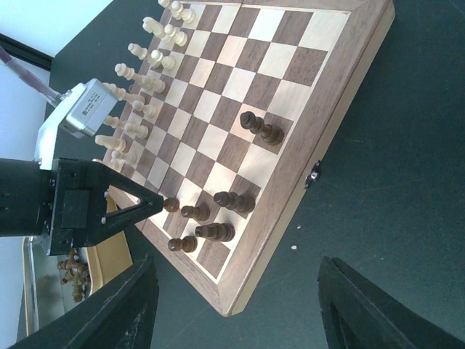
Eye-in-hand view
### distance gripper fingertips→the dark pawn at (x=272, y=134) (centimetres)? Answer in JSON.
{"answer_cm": 15.1}

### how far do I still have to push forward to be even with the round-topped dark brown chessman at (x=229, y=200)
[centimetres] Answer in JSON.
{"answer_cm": 11.6}

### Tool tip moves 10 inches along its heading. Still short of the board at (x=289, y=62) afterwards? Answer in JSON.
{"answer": false}

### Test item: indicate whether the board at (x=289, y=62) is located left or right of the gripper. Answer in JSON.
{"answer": "right"}

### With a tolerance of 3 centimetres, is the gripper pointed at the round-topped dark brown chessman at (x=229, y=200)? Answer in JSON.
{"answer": false}

